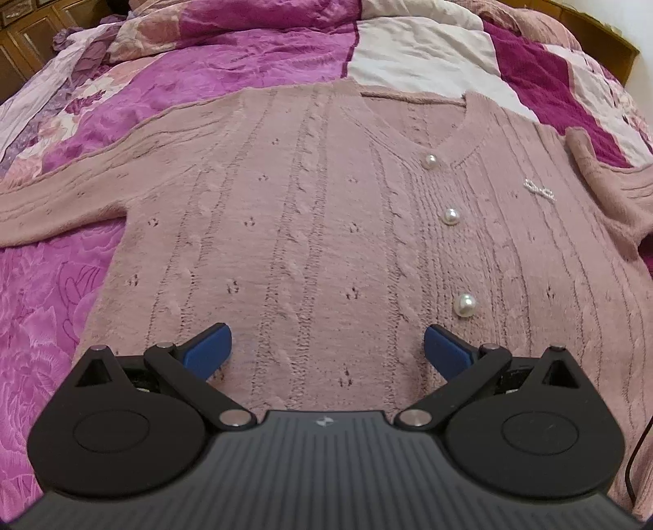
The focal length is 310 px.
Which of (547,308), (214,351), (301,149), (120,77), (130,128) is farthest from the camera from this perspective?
(120,77)

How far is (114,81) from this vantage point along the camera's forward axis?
43.9 cm

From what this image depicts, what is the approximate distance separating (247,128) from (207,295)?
0.583 feet

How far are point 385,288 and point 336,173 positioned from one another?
4.18 inches

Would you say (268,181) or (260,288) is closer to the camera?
(260,288)

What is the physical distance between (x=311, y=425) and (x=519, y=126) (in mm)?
390

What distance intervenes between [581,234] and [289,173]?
26.4cm

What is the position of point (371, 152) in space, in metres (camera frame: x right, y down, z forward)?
(0.039, -0.090, 0.255)

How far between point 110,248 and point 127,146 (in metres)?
0.135

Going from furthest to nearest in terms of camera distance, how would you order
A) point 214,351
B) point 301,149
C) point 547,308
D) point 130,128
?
point 130,128 → point 301,149 → point 547,308 → point 214,351

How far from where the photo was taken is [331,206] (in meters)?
0.213

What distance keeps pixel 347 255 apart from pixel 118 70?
70.6cm

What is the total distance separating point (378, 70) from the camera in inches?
14.80

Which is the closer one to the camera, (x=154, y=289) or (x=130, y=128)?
(x=154, y=289)

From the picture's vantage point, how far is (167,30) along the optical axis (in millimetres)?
474

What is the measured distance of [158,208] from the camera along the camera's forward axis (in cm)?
20.5

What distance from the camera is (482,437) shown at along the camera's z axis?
4.8 centimetres

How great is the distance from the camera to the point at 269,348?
157mm

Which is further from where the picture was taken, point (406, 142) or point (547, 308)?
point (406, 142)

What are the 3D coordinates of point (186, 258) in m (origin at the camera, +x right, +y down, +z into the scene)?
(-0.092, 0.002, 0.185)

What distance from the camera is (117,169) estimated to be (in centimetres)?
23.2

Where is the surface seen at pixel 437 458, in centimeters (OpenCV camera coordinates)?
(2.1, 3.9, 4.6)

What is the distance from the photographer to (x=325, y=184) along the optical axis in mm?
226
